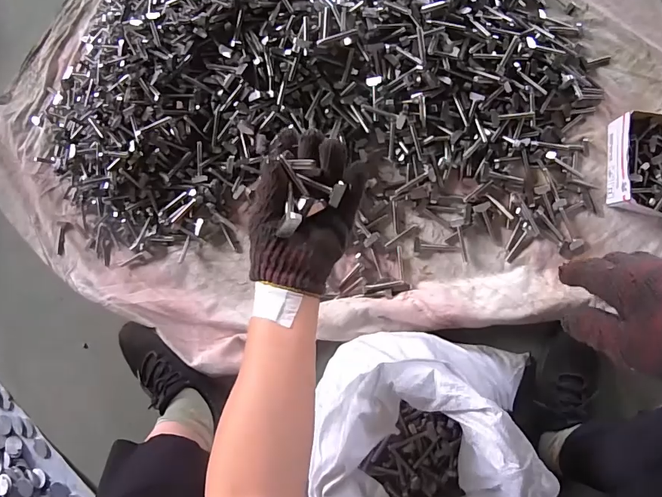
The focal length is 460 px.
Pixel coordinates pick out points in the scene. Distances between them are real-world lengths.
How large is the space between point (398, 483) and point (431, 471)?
2.16 inches

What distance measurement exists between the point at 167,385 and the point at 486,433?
0.43 metres

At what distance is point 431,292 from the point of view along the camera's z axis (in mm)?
600

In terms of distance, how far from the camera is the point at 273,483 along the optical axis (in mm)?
300

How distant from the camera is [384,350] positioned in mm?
529

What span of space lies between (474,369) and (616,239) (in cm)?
29.8

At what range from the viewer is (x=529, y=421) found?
54.8 centimetres

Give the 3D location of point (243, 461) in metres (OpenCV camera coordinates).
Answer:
(-0.066, 0.152, 0.306)

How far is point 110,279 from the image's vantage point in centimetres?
70.2

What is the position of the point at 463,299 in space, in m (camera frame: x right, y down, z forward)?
(0.175, 0.065, 0.592)

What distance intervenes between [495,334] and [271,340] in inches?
14.10

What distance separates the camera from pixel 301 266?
0.39m

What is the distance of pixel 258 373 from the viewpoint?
35.2cm

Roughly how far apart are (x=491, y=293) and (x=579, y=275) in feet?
0.99

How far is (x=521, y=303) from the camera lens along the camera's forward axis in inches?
22.46

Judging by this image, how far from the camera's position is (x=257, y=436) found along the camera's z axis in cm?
32.0

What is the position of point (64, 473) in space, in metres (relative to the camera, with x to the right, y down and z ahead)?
(-0.532, 0.412, 0.713)

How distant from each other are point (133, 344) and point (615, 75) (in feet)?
2.80
